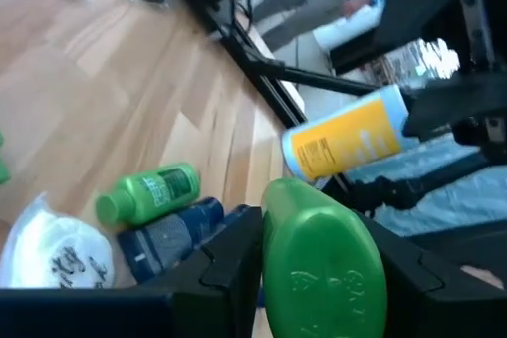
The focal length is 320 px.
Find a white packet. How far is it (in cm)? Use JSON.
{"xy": [57, 251], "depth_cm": 17.3}
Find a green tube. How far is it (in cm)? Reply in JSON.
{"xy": [323, 272], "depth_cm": 6.9}
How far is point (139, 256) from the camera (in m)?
0.245
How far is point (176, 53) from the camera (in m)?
0.407
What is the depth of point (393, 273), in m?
0.066
